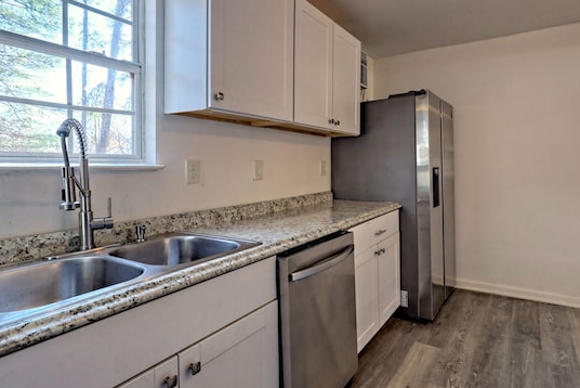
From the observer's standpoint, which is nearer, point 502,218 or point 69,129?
point 69,129

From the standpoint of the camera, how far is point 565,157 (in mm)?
2677

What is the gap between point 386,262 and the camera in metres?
2.29

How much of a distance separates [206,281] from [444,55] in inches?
124

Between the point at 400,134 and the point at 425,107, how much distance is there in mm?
253

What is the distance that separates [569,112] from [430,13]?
1.41 m

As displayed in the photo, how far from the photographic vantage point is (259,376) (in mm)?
1223

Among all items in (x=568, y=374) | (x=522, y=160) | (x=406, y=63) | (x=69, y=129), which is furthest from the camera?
(x=406, y=63)

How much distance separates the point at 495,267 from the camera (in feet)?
9.91

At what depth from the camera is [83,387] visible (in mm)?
757

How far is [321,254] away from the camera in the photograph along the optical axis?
1.49 meters

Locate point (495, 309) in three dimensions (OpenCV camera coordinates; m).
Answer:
(1.65, 0.93, 2.71)

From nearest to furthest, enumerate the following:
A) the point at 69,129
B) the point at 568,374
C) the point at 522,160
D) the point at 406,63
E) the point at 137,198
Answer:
the point at 69,129 < the point at 137,198 < the point at 568,374 < the point at 522,160 < the point at 406,63

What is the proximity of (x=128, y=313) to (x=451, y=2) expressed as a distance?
264 cm

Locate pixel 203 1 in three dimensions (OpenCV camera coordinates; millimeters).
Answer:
(-347, -782, 1410)

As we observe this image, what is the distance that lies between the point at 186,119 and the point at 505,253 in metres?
2.87

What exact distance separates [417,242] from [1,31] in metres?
2.43

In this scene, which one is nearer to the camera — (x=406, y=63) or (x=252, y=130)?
(x=252, y=130)

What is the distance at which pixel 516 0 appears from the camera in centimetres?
227

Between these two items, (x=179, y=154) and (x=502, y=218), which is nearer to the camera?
(x=179, y=154)

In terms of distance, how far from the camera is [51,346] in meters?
0.71

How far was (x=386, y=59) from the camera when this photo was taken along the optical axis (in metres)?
3.47

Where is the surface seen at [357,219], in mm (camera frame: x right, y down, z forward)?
(376, 139, 1887)
